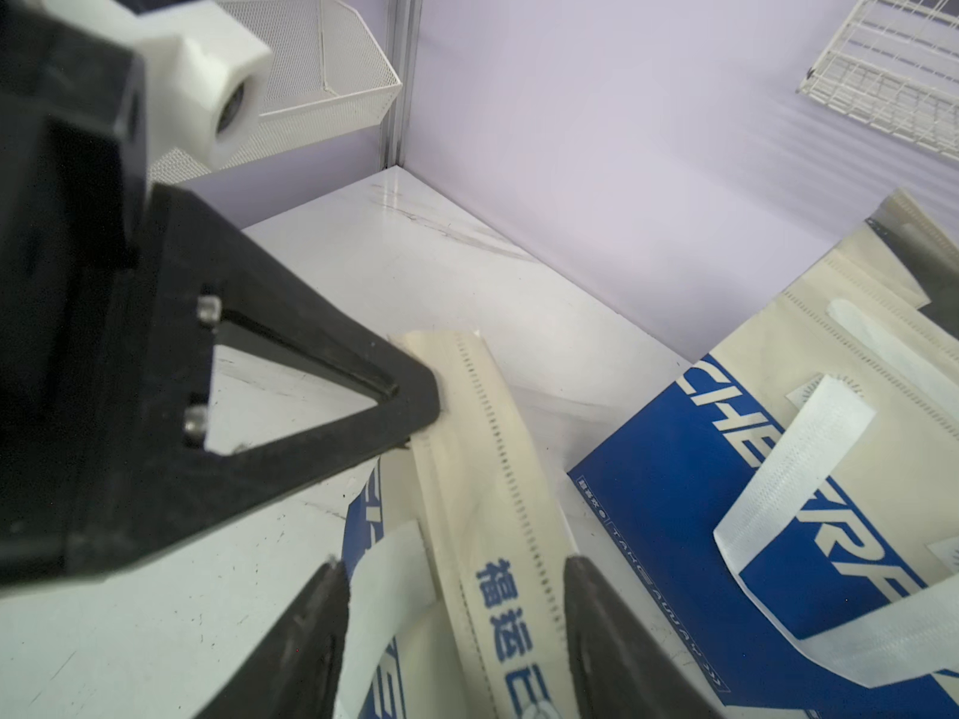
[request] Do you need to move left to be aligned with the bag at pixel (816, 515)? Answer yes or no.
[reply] No.
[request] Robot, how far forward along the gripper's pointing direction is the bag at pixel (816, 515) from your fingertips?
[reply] 10.7 cm.
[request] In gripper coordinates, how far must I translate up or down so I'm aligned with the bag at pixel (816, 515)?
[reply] Down by 9.5 cm.
